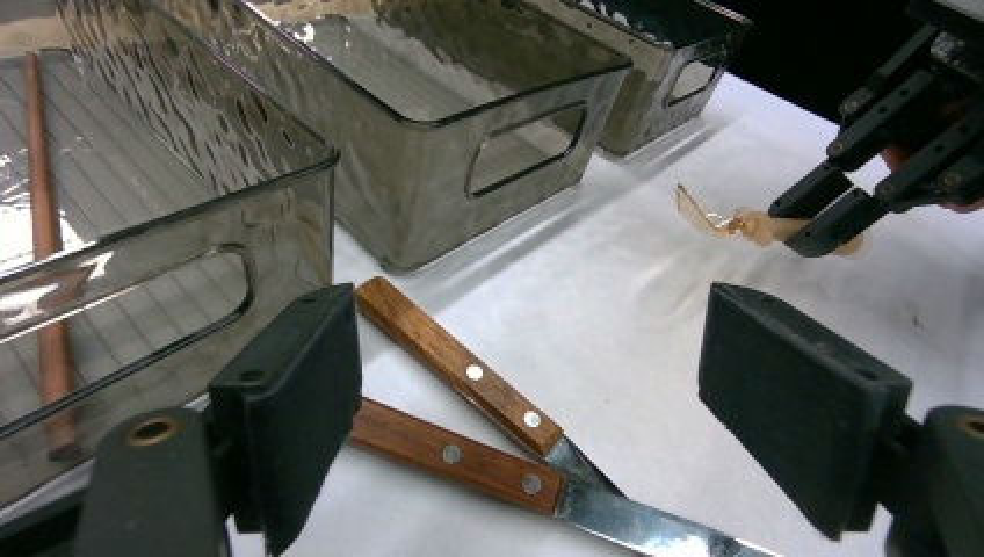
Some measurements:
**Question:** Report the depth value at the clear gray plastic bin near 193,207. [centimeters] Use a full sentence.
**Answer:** In camera coordinates, the clear gray plastic bin near 193,207 has a depth of 12.3 cm.

